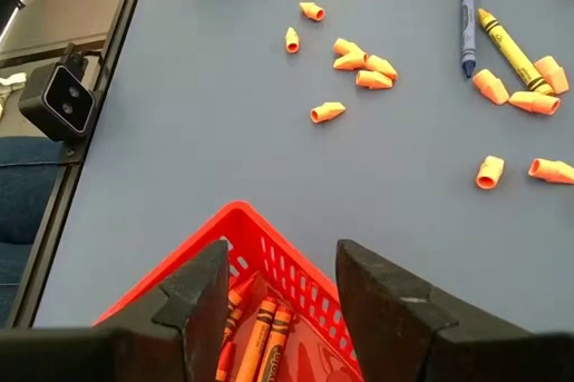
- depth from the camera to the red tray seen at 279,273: 187 millimetres
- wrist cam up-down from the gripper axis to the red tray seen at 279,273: down 46 millimetres
